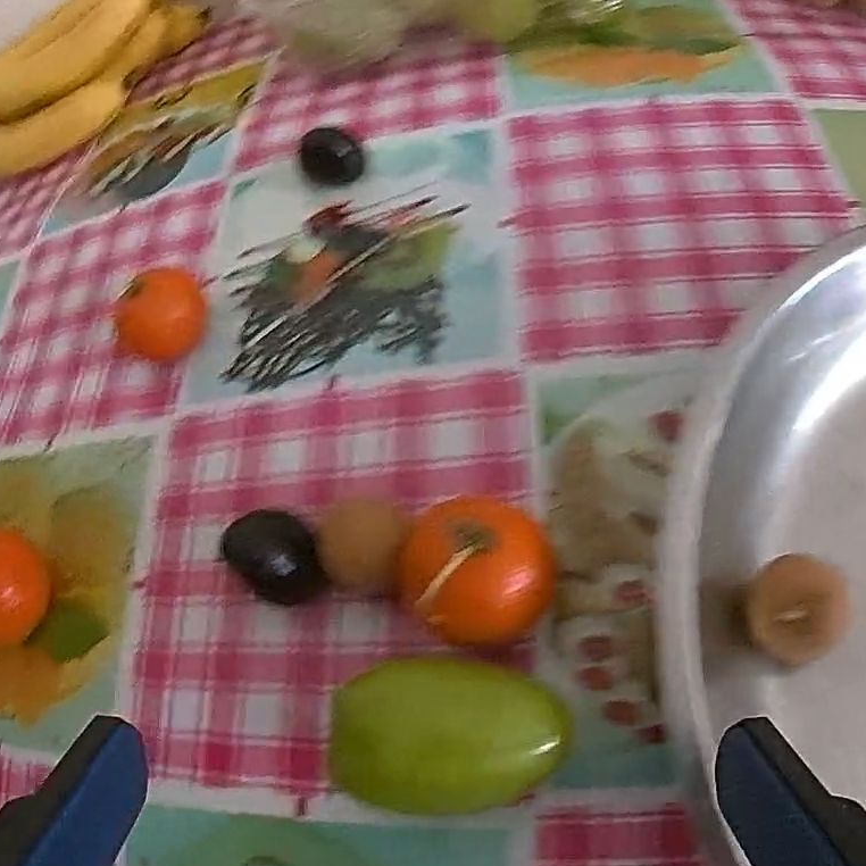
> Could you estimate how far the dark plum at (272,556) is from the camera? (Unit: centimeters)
18.0 cm
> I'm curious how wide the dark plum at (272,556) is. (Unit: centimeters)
2.4 cm
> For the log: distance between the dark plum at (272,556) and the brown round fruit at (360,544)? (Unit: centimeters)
2.4 cm
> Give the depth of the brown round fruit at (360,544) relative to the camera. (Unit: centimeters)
17.6 cm
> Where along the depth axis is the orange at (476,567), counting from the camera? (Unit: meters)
0.154 m
